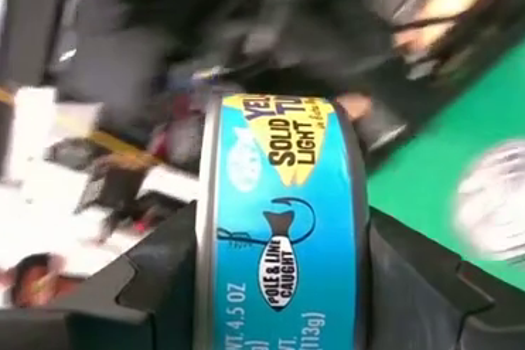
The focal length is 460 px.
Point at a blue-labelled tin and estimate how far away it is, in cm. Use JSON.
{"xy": [276, 201], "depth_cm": 8.4}
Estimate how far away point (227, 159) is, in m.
0.087
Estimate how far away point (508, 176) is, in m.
0.307
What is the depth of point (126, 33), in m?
0.161
